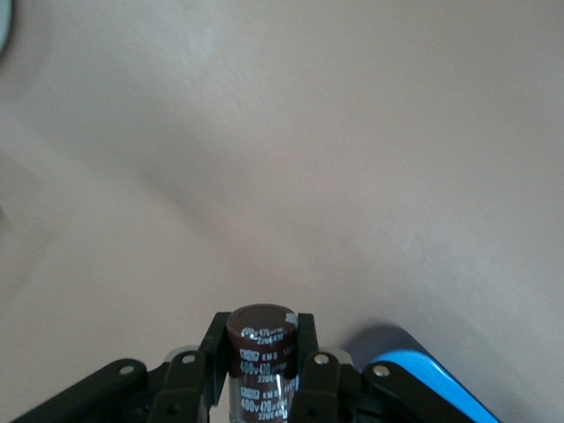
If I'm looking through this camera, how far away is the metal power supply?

no metal power supply in view

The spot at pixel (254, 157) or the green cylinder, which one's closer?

not in the image

Where in the image can you see the electrolytic capacitor?

(261, 352)

How far into the scene is the spot at pixel (243, 300), counting from the camera?

320 mm

